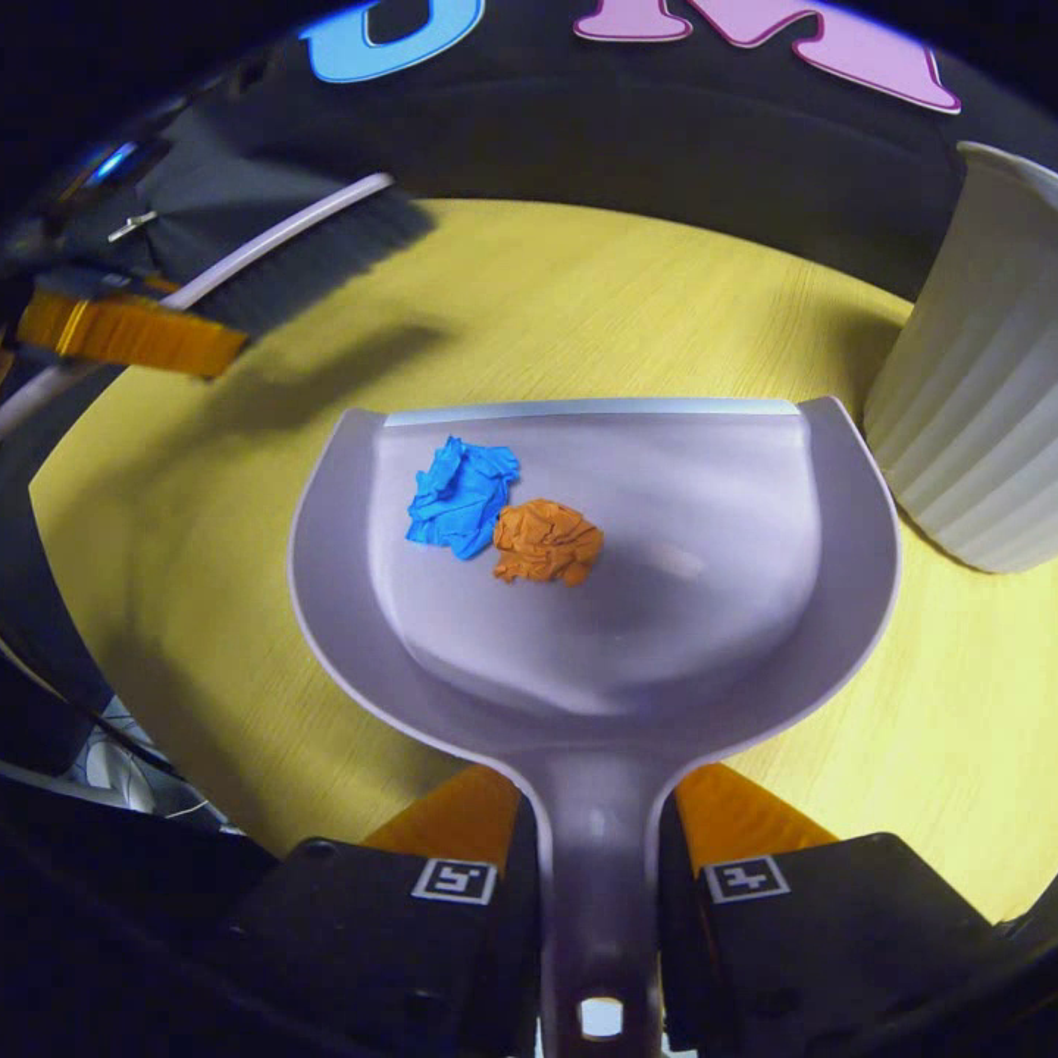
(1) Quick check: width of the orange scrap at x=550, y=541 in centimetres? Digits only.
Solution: 4.1
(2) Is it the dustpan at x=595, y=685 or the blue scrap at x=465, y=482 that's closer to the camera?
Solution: dustpan
